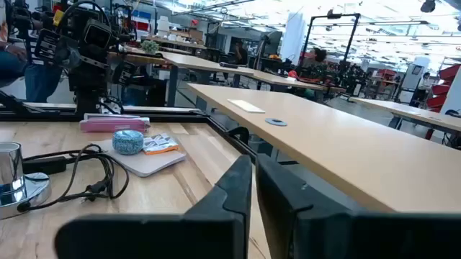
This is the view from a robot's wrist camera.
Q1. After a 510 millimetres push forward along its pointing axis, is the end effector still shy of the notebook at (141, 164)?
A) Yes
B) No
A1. B) No

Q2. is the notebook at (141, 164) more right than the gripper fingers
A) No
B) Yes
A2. A) No

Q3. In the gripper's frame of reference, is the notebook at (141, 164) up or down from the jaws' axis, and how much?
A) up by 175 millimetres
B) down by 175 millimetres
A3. B) down by 175 millimetres

